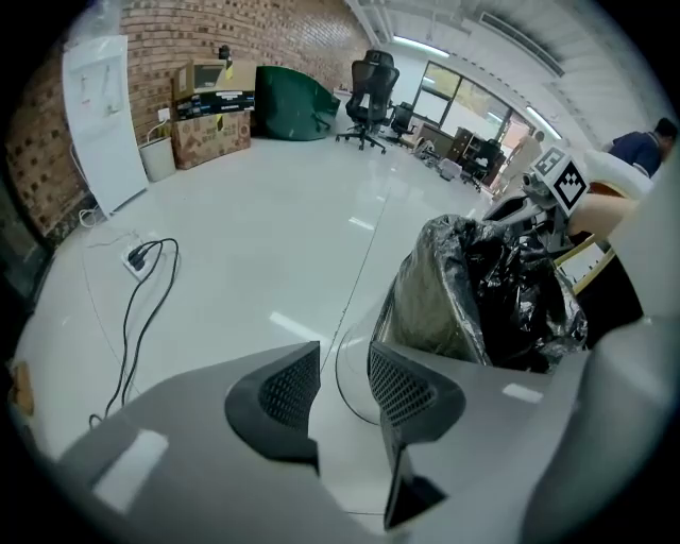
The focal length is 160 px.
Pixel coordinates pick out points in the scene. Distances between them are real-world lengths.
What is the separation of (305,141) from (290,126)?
22.7cm

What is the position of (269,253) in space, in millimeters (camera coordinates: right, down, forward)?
(-212, -39, 444)

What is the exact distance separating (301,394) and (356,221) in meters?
0.632

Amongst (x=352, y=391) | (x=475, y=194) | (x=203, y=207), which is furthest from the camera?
(x=475, y=194)

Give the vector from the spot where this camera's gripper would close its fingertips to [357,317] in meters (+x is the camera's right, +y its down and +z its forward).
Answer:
(0.031, 0.072, 0.275)

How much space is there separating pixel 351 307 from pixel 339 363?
0.456 feet

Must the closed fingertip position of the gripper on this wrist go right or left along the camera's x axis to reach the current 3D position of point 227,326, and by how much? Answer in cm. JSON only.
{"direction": "left", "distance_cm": 25.7}

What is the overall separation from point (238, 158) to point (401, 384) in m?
1.362

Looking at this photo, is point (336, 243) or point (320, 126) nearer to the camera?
point (336, 243)

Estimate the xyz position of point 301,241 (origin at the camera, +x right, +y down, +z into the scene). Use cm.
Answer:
(-13.1, -8.0, 50.2)

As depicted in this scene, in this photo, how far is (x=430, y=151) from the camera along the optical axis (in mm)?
2672

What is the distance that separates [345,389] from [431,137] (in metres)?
4.611

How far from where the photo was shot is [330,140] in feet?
5.690

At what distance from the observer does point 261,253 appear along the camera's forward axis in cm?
43.7

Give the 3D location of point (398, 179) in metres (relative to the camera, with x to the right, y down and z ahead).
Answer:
(0.493, -0.760, 1.244)

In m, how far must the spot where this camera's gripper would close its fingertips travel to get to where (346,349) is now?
0.256

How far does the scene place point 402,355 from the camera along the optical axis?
0.074 meters

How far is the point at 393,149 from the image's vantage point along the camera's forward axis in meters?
2.597

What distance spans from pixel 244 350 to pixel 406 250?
0.605 metres

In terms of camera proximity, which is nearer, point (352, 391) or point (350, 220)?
point (352, 391)

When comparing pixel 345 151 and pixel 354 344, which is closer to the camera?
pixel 354 344

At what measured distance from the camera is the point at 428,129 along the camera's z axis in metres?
2.747

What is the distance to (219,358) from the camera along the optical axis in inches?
9.87

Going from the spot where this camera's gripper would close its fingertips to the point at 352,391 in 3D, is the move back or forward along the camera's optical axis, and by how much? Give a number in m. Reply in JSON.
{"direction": "forward", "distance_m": 0.165}

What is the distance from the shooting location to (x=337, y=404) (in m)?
0.255

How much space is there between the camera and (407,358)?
0.070 meters

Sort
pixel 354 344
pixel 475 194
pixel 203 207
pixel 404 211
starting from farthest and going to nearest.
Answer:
pixel 475 194, pixel 404 211, pixel 203 207, pixel 354 344
